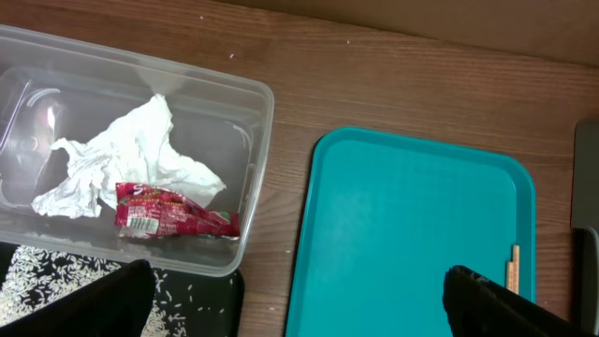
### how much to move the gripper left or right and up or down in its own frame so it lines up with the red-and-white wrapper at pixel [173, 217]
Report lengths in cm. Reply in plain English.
The sideways and vertical offset from the gripper's axis to the red-and-white wrapper at pixel [173, 217] is 13.8 centimeters left and 12.0 centimeters down.

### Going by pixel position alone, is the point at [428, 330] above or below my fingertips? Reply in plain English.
In the picture, the point at [428, 330] is below the fingertips.

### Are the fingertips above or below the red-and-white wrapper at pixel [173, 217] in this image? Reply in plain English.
In the image, the fingertips are below the red-and-white wrapper at pixel [173, 217].

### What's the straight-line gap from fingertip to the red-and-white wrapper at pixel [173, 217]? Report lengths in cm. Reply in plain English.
About 27.3 centimeters from the red-and-white wrapper at pixel [173, 217].

